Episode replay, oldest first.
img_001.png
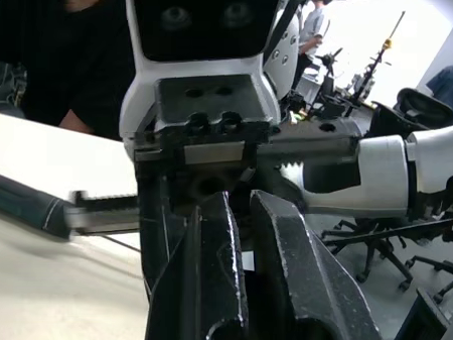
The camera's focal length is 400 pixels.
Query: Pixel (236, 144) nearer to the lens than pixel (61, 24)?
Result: Yes.
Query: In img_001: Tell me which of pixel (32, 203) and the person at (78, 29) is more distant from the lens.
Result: person at (78, 29)
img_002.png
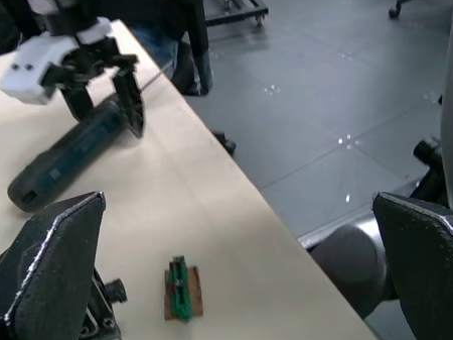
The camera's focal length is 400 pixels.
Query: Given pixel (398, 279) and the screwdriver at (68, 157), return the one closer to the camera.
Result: pixel (398, 279)
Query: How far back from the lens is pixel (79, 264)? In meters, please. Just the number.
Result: 0.081
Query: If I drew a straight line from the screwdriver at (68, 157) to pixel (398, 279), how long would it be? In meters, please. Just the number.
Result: 0.342
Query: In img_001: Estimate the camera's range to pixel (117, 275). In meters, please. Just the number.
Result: 0.409
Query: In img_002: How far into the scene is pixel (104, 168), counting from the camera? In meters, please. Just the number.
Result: 0.403
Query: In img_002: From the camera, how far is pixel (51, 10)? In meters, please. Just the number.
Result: 0.331
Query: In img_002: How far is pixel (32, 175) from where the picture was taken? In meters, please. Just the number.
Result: 0.355
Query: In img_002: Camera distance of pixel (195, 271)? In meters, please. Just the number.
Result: 0.302
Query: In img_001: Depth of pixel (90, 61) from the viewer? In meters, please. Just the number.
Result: 0.881
